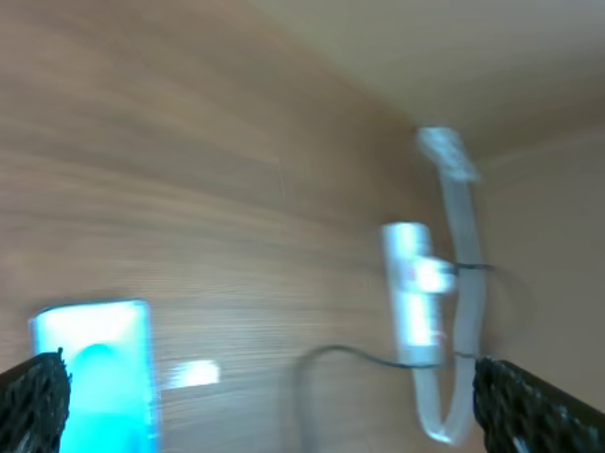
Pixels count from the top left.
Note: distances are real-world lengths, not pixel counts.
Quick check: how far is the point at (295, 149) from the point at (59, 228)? Between the point at (295, 149) and the point at (59, 228), the distance is 26.9 centimetres.
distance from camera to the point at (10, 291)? Along the camera's viewing axis, the point at (10, 291) is 23.9 centimetres out.
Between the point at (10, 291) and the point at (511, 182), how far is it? From the point at (511, 182) to the point at (10, 291) it is 93.8 centimetres.
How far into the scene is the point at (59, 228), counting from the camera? Judging by eye, the point at (59, 228) is 26.8 centimetres from the camera.
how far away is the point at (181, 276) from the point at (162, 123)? Measured in 3D, the distance from the point at (162, 123) to the point at (181, 276) is 12.5 centimetres.
